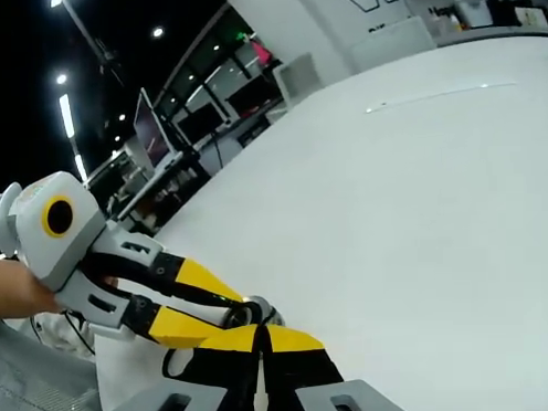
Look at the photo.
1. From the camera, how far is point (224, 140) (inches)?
79.0in
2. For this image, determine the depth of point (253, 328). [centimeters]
9.3cm
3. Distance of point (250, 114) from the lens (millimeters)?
2143mm
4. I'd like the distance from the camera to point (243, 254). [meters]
0.235m
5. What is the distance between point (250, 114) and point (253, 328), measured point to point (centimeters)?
226.5cm
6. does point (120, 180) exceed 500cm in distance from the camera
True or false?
false
